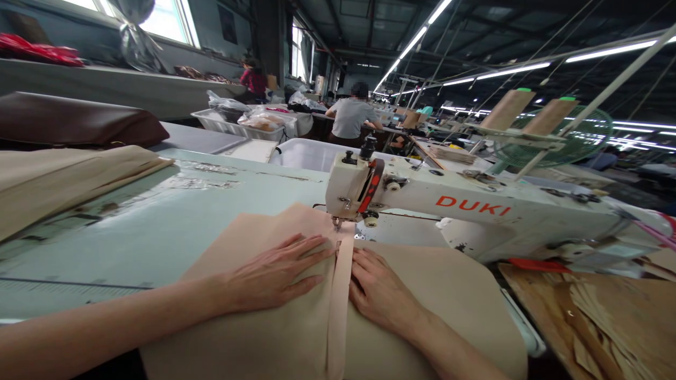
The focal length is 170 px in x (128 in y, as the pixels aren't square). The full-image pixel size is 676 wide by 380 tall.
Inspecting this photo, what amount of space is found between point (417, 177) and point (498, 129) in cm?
34.7

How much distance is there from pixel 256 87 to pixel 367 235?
4.386 meters

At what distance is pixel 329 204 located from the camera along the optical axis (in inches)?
10.04

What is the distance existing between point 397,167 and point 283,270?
24.0 cm

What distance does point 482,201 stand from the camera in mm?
214

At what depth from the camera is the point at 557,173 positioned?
5.316 feet

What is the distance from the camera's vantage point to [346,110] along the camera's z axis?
59.76 inches

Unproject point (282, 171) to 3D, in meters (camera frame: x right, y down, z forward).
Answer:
(-0.180, -0.080, 0.560)

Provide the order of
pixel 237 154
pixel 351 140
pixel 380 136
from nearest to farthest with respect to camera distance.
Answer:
pixel 237 154 < pixel 351 140 < pixel 380 136

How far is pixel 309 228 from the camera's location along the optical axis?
34.8 centimetres

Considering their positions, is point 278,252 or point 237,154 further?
point 237,154

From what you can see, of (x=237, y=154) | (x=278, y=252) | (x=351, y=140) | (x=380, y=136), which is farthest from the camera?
(x=380, y=136)

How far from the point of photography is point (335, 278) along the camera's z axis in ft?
0.841

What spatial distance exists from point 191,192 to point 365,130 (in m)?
2.279

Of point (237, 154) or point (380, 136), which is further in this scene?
point (380, 136)

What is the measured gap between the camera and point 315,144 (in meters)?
1.215

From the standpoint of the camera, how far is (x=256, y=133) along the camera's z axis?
1358 millimetres

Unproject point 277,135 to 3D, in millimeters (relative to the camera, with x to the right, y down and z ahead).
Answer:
(-478, -586, 1373)

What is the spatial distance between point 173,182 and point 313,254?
0.413 meters

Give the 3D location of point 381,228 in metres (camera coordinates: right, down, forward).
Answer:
(0.103, 0.121, 0.385)

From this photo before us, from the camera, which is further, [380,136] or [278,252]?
[380,136]

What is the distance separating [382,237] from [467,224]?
183mm

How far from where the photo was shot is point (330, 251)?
0.984 ft
